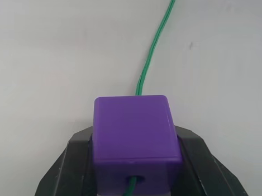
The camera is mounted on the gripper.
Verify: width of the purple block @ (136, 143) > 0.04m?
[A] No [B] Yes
A
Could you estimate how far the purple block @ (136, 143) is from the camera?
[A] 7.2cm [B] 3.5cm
A
